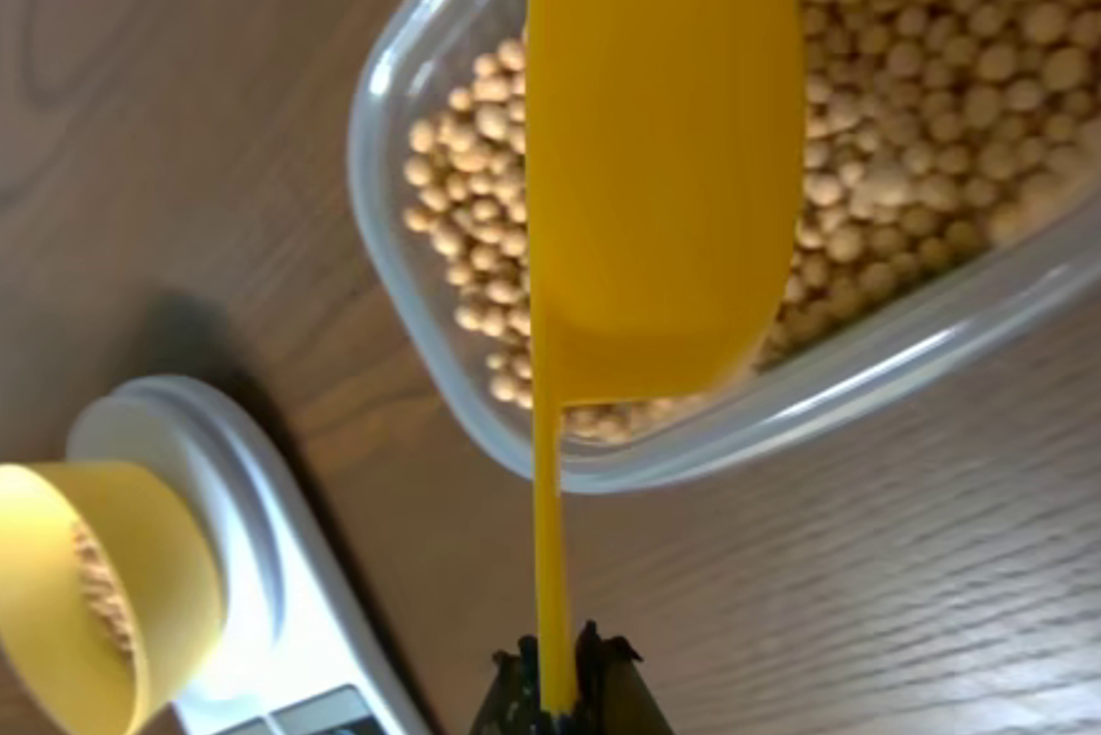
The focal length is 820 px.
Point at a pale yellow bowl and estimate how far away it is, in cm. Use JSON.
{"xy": [99, 690], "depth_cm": 35.1}
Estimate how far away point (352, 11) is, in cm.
27.7
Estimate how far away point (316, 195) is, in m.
0.304
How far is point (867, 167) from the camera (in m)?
0.159
